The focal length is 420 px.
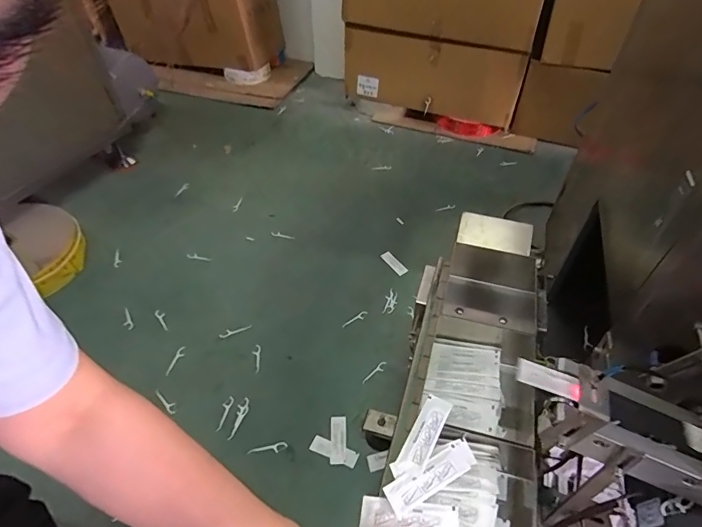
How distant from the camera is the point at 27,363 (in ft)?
0.942

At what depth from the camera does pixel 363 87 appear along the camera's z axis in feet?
5.895

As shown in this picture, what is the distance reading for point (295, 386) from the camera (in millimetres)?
918

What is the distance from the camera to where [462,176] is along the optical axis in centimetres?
152.5

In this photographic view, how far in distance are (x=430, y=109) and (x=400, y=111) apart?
0.505 ft

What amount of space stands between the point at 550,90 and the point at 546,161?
291 mm

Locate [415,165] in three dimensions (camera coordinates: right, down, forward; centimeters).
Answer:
(24.9, -37.5, 157.2)

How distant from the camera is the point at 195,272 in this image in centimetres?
119.8

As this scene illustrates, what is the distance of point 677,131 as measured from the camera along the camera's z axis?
45.75 inches

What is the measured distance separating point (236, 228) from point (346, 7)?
3.424 ft

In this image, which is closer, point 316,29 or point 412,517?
point 412,517

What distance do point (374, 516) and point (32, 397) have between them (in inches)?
11.59

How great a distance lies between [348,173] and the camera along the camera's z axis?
1565 millimetres

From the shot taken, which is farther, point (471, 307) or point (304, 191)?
point (304, 191)

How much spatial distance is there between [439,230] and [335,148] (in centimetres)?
65.5

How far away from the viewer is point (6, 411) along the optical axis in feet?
0.964

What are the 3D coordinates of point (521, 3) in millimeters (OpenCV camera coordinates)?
(587, -892, 1374)

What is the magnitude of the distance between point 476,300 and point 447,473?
332 millimetres

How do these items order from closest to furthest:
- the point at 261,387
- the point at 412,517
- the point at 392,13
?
the point at 412,517
the point at 261,387
the point at 392,13

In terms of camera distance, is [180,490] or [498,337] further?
[498,337]

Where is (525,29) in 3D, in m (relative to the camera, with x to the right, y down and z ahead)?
(0.625, -0.833, 1.427)

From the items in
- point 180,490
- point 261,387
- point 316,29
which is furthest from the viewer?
point 316,29

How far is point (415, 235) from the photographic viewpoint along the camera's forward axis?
49.30 inches
